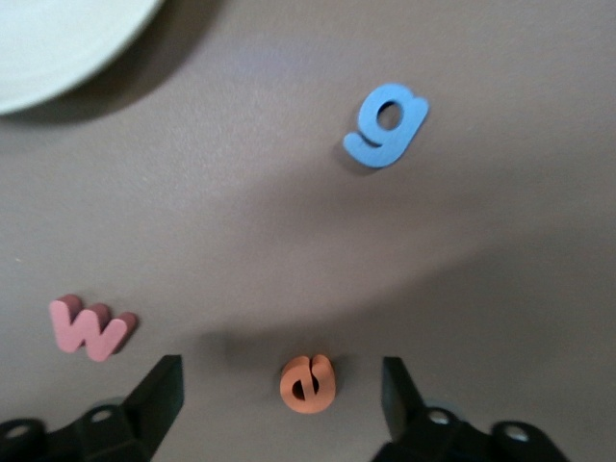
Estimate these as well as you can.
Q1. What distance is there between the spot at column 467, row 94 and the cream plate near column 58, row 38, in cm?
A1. 16.4cm

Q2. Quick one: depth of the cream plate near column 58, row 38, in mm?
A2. 145mm

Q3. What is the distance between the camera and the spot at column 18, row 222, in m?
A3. 0.168m

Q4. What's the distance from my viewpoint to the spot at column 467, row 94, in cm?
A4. 15.0cm

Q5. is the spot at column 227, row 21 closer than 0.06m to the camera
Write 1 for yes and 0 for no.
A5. 0

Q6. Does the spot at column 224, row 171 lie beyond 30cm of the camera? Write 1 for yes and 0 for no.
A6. 0

